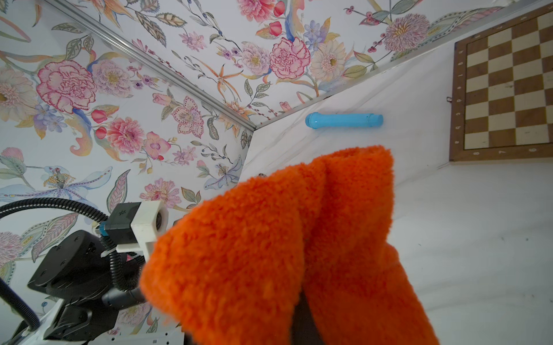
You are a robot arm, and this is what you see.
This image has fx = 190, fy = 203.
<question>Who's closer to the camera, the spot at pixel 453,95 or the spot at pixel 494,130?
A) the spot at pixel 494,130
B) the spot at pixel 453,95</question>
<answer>A</answer>
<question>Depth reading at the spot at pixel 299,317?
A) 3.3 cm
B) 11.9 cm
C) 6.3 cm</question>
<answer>C</answer>
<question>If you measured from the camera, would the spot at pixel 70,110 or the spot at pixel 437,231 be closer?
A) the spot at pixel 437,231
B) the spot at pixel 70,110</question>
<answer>A</answer>
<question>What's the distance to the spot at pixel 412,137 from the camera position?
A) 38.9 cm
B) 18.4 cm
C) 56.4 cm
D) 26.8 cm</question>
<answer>A</answer>
